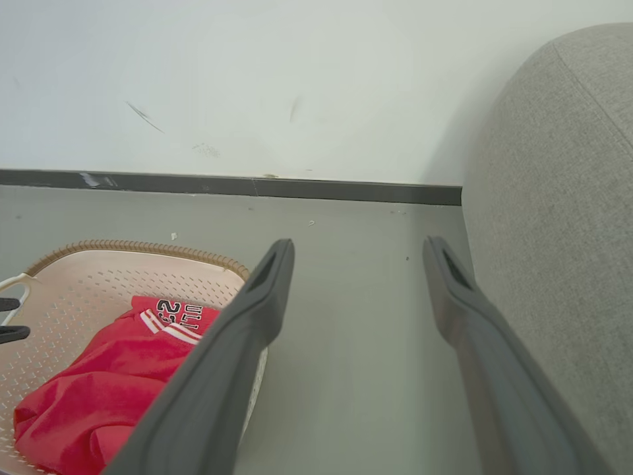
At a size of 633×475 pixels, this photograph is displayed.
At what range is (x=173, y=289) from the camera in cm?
44.3

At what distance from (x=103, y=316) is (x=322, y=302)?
302mm

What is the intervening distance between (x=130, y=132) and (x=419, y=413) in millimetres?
614

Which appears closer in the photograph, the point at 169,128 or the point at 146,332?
the point at 146,332

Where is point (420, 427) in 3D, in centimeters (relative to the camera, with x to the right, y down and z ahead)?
(12.2, 22.3, 37.8)

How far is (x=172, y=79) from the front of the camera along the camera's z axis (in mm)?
478

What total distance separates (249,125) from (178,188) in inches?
9.05

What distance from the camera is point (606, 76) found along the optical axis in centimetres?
20.7

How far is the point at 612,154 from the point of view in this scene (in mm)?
181

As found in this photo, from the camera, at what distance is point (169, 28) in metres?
0.420

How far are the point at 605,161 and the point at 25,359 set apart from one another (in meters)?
0.565

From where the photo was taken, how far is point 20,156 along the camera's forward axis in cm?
66.6

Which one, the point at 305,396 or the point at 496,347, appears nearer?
the point at 496,347

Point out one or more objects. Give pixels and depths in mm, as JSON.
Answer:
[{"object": "wall", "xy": [182, 79], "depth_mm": 475}]

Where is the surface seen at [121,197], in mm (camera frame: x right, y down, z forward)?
(-387, -80, 676)

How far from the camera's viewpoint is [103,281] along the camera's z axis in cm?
43.9

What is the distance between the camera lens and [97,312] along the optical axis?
0.457 m
